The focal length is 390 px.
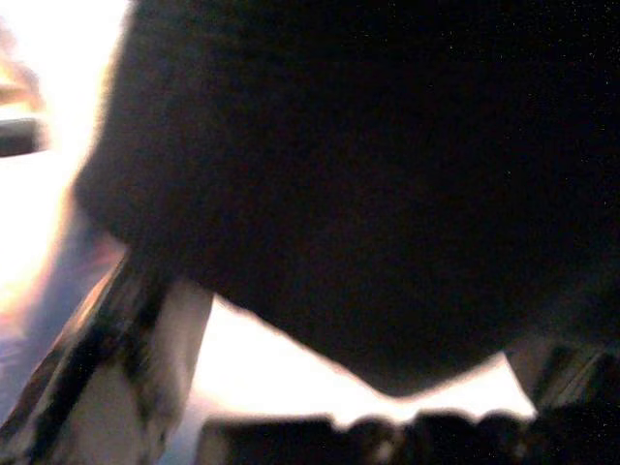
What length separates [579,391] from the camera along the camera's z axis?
2.51 inches

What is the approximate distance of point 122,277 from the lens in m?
0.06

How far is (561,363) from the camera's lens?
66mm

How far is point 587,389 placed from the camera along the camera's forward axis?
6.3 cm

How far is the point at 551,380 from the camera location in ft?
0.22
